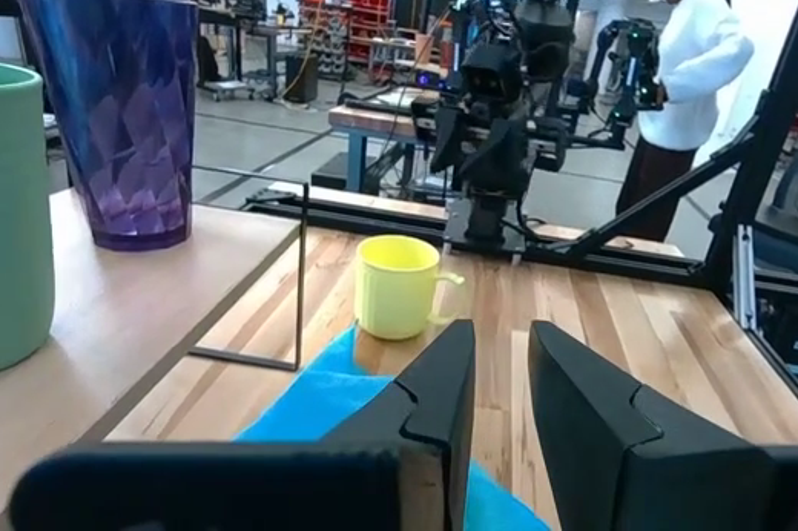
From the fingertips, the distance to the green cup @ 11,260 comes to 21.7 cm.
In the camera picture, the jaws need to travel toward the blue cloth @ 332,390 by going down.
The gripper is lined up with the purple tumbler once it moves 20.4 cm left and 7.8 cm up.
